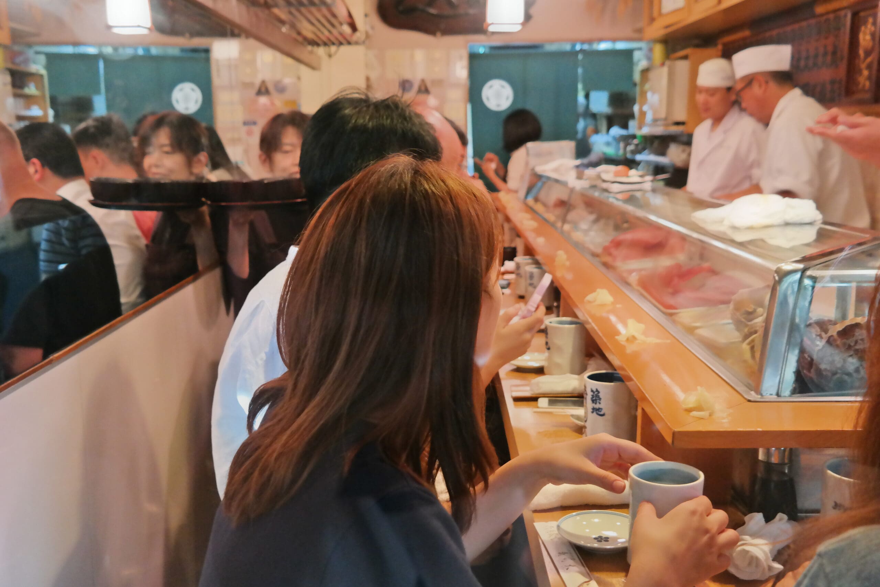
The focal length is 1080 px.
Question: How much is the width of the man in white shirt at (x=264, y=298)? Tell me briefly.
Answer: 0.39 m wide.

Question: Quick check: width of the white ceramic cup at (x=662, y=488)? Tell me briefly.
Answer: Something like 0.06 m.

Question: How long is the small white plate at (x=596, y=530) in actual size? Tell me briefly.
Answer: 0.10 m end to end.

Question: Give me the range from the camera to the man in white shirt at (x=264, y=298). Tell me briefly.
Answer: 1.60 m from the camera.

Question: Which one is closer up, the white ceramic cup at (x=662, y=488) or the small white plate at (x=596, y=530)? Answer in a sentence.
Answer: The white ceramic cup is closer.

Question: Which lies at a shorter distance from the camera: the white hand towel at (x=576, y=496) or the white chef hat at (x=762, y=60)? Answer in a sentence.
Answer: The white hand towel is closest.

